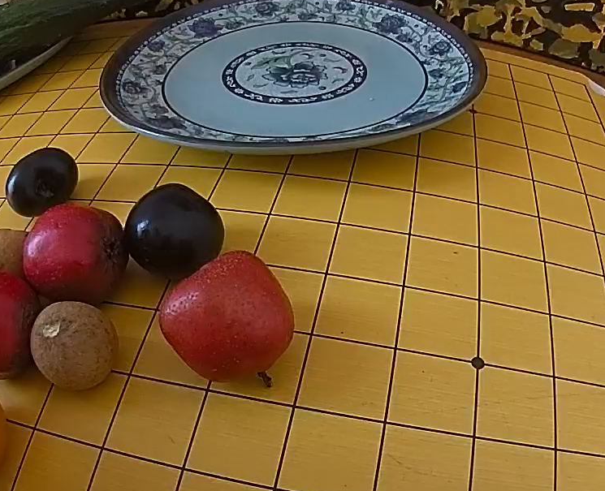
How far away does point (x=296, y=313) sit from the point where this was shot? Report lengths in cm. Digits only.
14.3
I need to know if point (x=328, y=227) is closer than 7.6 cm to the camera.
no
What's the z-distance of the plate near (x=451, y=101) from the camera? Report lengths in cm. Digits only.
20.0
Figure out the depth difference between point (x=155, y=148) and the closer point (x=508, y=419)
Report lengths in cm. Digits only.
8.5
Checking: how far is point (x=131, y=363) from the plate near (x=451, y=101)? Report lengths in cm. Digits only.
16.0
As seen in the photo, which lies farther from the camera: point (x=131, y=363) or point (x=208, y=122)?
point (x=208, y=122)
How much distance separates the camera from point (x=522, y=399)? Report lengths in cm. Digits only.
12.2
